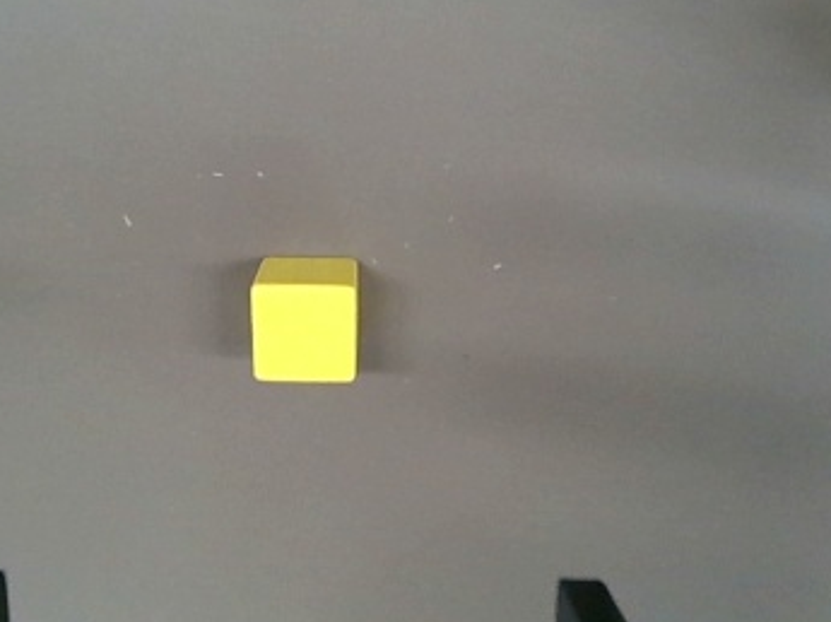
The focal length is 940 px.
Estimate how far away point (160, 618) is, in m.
0.555
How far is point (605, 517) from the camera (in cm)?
52.7
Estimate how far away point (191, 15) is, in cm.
45.4
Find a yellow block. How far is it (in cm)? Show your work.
Location: (302, 295)
Opposite edges: (254, 320), (357, 320)
Size in the image = 357 - 254 = 103 px
Real size: about 4.9 cm
Distance = focal length * real size / size in the image = 940 * 4.9 / 103 = 44.7 cm
